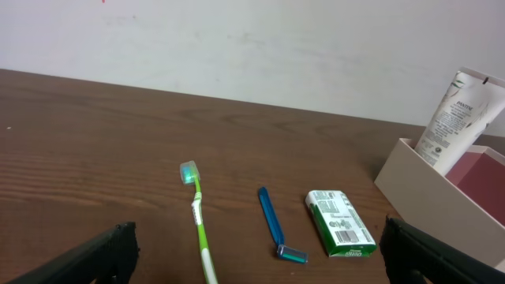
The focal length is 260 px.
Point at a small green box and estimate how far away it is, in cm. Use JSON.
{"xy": [339, 225], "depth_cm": 30.1}
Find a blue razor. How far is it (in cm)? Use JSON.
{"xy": [271, 219], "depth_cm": 31.5}
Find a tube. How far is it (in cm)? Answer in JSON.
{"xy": [460, 117], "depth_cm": 31.5}
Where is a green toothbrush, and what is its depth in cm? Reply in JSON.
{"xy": [198, 213], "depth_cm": 29.7}
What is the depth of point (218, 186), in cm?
35.6
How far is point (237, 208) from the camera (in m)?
0.328
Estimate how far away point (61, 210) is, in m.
0.273
